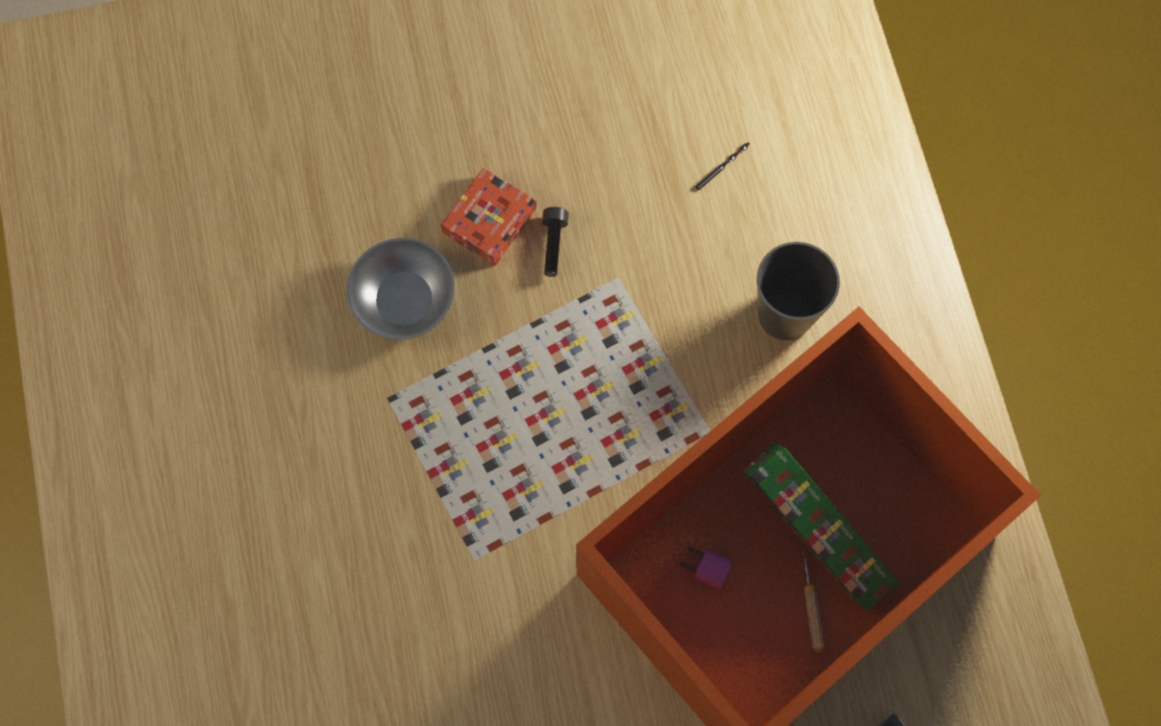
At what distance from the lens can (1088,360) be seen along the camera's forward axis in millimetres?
2705

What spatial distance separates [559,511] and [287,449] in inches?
12.13

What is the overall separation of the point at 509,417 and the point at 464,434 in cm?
5.3

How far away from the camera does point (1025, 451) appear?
2.655m

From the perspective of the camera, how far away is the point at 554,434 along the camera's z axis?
67.17 inches

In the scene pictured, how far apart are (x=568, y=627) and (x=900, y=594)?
357 mm

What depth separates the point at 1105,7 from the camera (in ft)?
9.576

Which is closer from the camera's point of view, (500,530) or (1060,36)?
(500,530)

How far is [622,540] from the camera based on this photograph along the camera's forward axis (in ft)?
5.281

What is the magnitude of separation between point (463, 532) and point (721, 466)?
0.956 feet

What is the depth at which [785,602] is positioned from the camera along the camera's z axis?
64.83 inches

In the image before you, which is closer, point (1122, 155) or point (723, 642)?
point (723, 642)

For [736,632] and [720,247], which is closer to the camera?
[736,632]

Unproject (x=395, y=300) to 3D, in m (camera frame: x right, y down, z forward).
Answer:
(-0.210, -0.071, 1.750)

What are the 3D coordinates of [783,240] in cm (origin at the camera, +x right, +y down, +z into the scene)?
(23.4, -14.2, 177.7)

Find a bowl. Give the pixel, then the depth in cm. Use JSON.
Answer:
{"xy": [400, 289], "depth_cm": 175.4}

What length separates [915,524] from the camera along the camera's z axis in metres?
1.672

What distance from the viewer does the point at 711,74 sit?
184.1cm
